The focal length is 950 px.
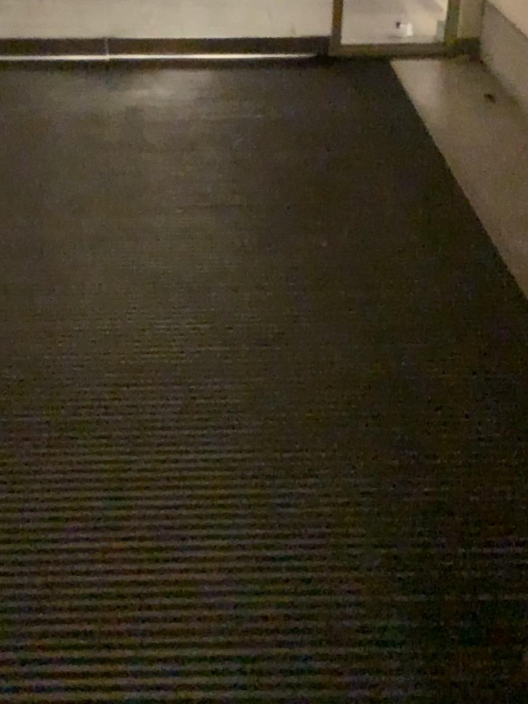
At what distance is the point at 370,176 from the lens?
12.3 feet

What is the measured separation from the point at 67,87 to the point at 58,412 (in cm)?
283

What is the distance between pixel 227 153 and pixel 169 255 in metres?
0.95

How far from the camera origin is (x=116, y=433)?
2345 mm

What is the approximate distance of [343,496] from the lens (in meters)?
2.16

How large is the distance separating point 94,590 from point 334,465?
64 centimetres

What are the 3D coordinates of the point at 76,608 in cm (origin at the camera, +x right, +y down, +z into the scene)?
(-37, 50, 187)

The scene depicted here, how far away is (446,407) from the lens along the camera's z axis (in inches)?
96.7

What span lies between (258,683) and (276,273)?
62.2 inches

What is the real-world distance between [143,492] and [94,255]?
48.3 inches

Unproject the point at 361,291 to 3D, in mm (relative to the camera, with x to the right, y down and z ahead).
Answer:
(301, -188, 2966)

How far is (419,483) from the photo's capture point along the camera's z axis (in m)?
2.20

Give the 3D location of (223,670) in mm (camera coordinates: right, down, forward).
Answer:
(-74, 574, 1755)

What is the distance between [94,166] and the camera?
12.6 feet

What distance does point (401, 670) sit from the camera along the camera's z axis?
176 cm

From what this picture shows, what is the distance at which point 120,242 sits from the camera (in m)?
3.25

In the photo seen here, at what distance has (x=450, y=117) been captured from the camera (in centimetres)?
436
